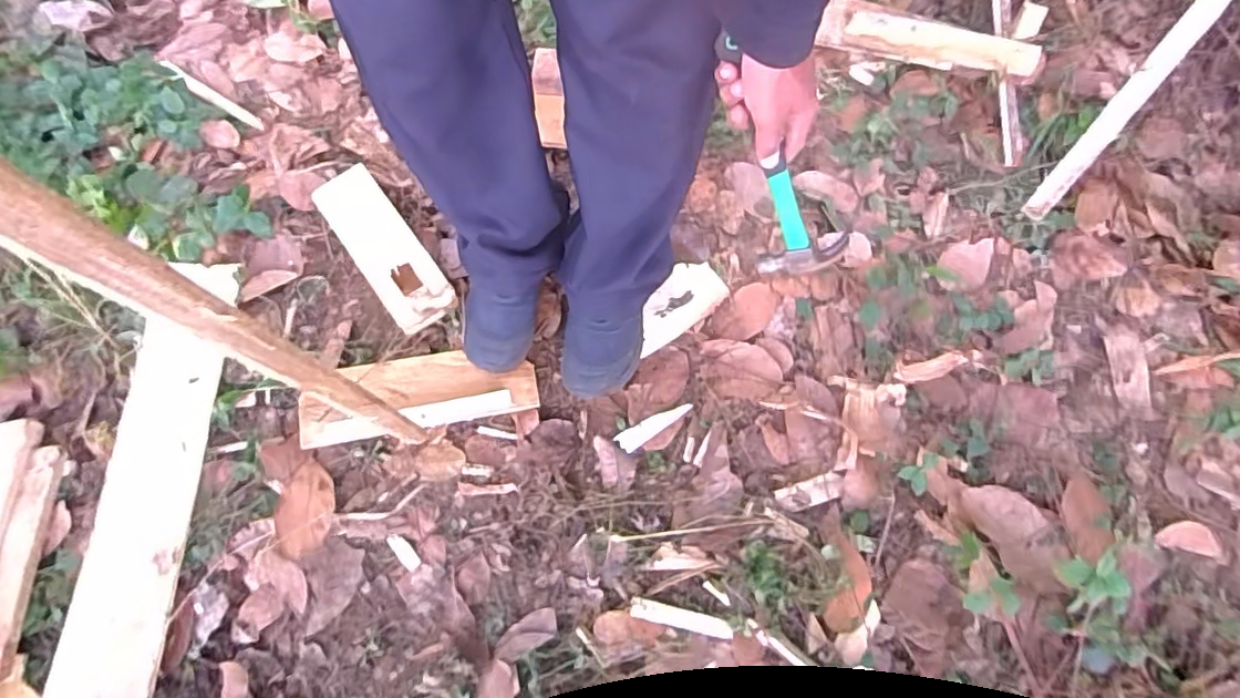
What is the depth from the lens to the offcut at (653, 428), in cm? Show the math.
Edges: (619, 447), (690, 403)
Real size across the line of sight ≈ 11.3 cm
Apparent size = sqrt((690 - 619)^2 + (447 - 403)^2) = 84 px
Focal length ≈ 650 px
Depth = focal length * real size / apparent size = 650 * 11.3 / 84 = 87.4 cm
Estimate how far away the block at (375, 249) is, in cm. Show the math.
Edges: (334, 176), (434, 323)
Real size across the line of sight ≈ 26.7 cm
Apparent size = sqrt((434 - 334)^2 + (323 - 176)^2) = 178 px
Depth = focal length * real size / apparent size = 650 * 26.7 / 178 = 97.5 cm
